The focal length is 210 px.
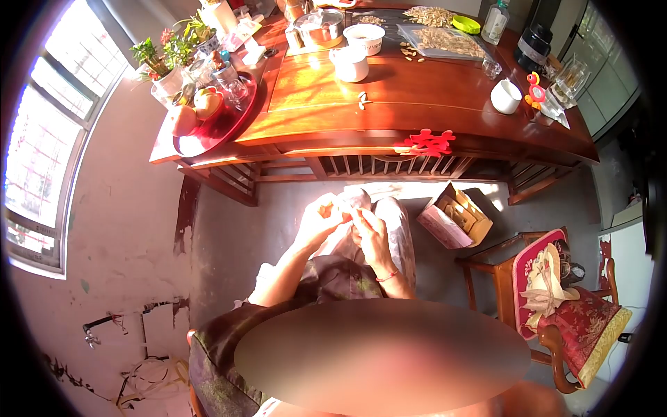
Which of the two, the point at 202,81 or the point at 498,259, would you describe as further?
the point at 498,259

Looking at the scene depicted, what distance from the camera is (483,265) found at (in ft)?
2.233

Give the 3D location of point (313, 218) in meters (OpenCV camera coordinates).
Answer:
(-0.038, 0.024, 0.396)

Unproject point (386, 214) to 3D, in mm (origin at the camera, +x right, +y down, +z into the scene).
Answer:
(158, 27, 626)

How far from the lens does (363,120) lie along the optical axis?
447mm

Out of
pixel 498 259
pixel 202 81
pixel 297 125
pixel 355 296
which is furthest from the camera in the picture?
pixel 498 259

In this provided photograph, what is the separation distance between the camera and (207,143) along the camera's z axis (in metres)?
0.497

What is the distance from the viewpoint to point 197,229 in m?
1.217

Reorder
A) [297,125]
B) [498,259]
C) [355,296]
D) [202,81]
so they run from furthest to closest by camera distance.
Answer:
[498,259] → [202,81] → [297,125] → [355,296]

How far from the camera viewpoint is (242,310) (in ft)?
0.918

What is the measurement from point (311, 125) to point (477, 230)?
0.818 m

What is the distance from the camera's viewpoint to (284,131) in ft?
1.546

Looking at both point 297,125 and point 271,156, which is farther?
point 271,156

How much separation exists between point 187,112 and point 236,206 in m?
0.870

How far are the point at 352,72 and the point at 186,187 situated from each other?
1.242 metres

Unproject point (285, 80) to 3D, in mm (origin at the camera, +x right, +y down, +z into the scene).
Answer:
(-137, -352, 517)

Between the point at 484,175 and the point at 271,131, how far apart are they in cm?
126.6

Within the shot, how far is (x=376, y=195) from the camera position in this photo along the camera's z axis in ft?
3.747

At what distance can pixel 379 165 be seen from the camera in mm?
1021

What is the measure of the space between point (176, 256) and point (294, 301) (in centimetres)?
112.3

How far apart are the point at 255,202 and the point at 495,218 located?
4.776 ft

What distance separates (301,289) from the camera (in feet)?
1.420
